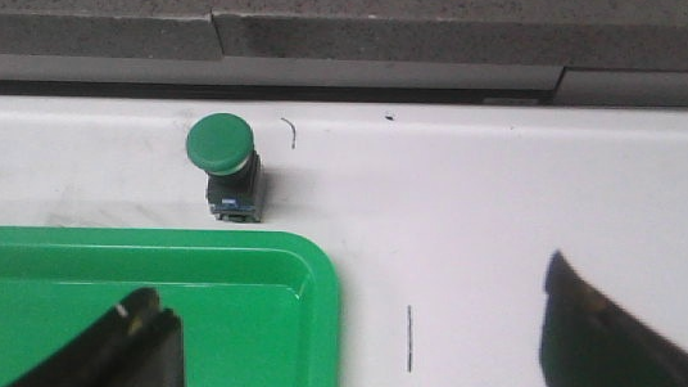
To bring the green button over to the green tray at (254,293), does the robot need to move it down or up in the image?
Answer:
Down
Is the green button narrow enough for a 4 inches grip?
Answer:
Yes
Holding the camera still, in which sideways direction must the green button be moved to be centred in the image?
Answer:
Right
